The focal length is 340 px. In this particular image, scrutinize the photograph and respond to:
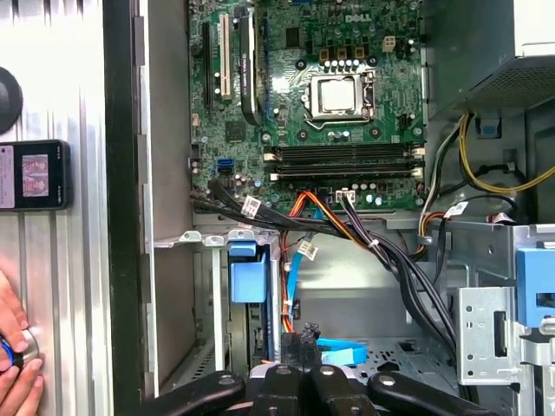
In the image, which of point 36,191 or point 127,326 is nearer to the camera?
point 127,326

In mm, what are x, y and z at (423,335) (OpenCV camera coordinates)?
(158, 134, 368)

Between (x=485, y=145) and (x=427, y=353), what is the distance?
22.5 centimetres

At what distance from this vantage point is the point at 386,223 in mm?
365

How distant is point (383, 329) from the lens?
0.37 metres

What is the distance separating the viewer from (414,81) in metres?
0.35

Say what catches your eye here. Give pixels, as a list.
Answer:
- blue flat cable (340, 351)

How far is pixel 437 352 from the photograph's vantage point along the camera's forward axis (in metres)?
0.34

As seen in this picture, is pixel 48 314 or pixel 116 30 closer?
pixel 116 30

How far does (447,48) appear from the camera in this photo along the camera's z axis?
31.2 cm

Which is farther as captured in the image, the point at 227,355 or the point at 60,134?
the point at 60,134

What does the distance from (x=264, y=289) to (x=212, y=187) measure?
5.24 inches

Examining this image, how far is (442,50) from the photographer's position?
1.055ft

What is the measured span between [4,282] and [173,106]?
0.29 meters

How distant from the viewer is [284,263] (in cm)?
30.3

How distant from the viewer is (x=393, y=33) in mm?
354

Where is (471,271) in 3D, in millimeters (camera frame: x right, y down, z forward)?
(149, 46, 261)

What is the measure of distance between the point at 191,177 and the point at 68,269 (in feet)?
0.61
